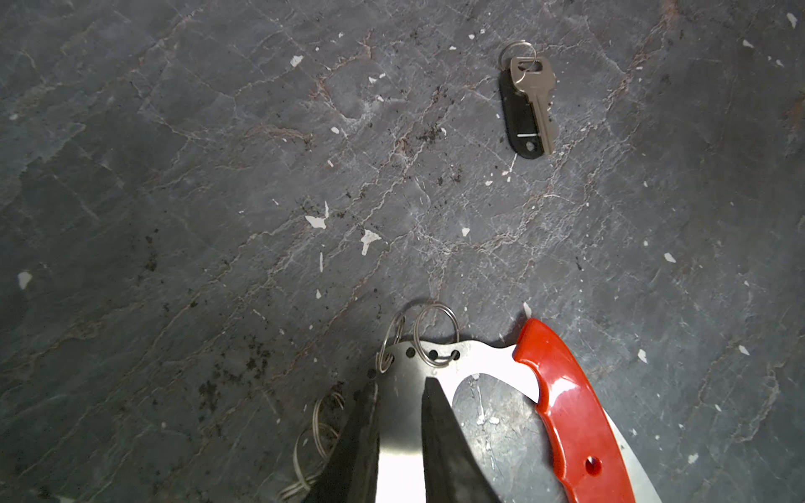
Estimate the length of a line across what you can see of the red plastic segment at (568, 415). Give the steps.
Real size ≈ 2.7 cm
Opposite edges: (544, 424), (600, 404)
Size in the image = √((600 - 544)² + (424 - 404)²) = 59 px
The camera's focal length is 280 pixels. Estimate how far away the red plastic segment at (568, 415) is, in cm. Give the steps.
Distance from the camera = focal length × real size / size in the image = 280 × 2.7 / 59 = 12.8 cm
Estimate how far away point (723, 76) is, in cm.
17.3
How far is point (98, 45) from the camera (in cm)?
12.7
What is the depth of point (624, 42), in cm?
16.7
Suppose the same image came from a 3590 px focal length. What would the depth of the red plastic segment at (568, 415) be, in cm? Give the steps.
Distance from the camera = focal length × real size / size in the image = 3590 × 2.7 / 59 = 164.3 cm
